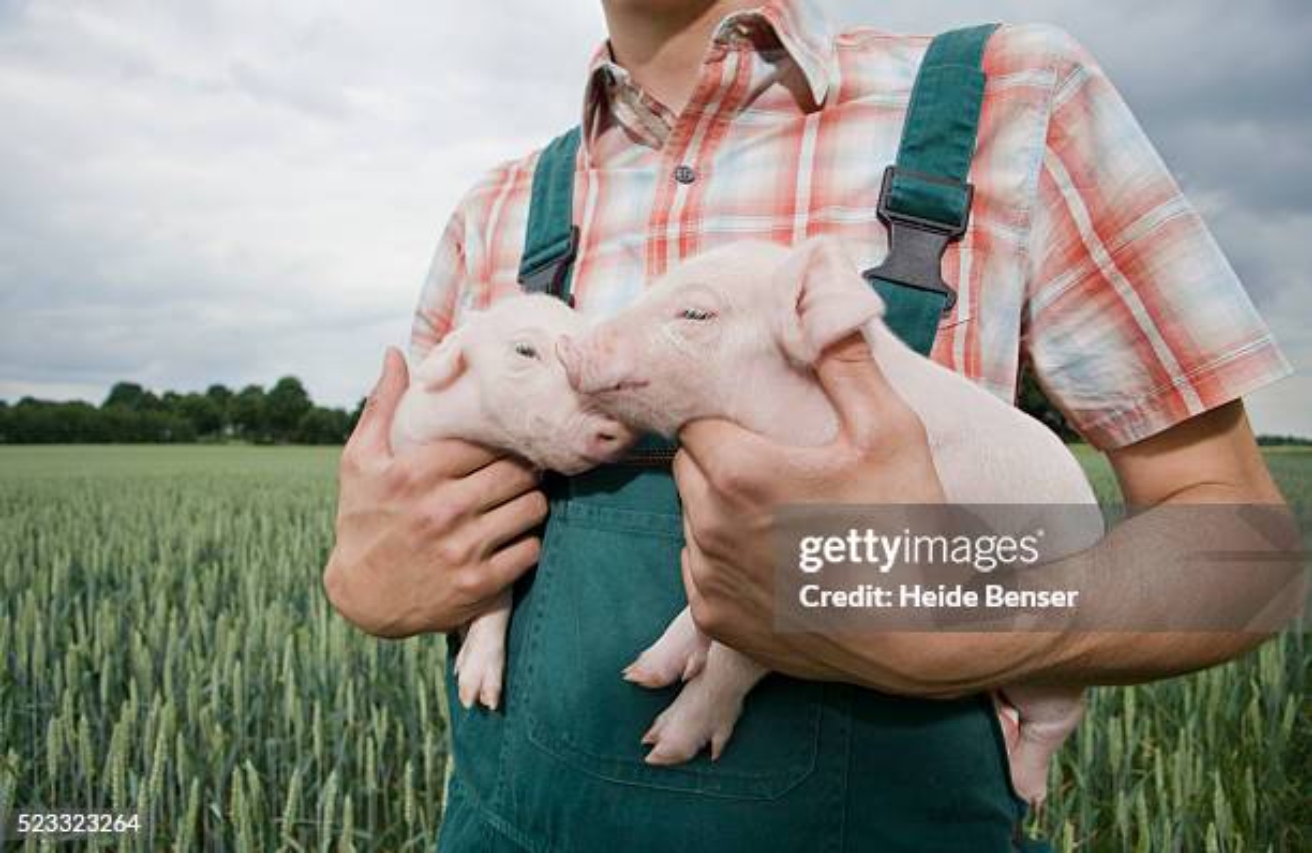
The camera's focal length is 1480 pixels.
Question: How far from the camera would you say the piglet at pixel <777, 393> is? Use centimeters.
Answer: 81.0 cm.

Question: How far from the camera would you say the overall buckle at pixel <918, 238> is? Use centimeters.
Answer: 83.9 cm.

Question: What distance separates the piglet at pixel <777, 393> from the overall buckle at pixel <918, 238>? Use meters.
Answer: 0.124 m.

